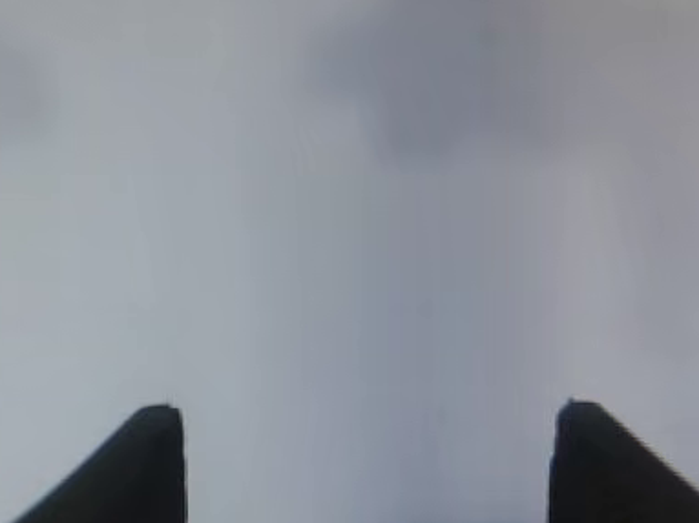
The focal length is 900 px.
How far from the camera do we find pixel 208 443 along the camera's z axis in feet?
0.908

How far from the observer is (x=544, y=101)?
0.289m

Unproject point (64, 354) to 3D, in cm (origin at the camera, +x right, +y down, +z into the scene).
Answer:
(-8.5, 2.8, 27.0)

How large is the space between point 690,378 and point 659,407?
0.014 metres

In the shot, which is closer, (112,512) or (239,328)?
(112,512)

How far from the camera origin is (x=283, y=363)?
0.917ft

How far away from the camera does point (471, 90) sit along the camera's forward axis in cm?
28.5

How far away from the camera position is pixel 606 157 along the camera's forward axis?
0.293 m

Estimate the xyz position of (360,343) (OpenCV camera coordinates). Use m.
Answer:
(0.003, 0.026, 0.283)

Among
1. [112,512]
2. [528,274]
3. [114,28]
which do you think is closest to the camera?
[112,512]

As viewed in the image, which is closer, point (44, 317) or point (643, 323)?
point (44, 317)

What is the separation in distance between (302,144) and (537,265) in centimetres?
8.5

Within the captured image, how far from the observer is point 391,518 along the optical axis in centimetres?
28.7

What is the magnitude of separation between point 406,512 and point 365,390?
41 millimetres

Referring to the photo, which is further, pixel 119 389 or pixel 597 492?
pixel 119 389

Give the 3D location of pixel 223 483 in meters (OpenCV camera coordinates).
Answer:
(-0.038, 0.068, 0.278)

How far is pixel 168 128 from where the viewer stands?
0.891 feet

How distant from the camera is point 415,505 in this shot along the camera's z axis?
28.8 centimetres

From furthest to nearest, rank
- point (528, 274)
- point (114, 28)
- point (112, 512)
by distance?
point (528, 274), point (114, 28), point (112, 512)

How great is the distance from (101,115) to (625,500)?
0.215m

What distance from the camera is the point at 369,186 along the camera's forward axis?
28.2 centimetres

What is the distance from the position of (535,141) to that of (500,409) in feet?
0.286

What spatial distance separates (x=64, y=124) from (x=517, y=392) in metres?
0.164
